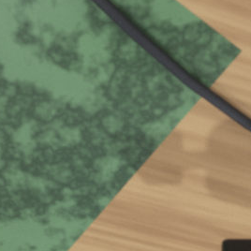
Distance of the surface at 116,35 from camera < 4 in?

no

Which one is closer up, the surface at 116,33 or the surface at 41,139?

the surface at 116,33

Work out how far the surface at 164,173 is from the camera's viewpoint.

9.2 in

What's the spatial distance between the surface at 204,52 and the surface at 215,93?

0.8 in

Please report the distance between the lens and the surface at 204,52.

7.8 in

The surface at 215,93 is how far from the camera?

8.1 in

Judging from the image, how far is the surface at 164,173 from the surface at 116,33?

3.3 in

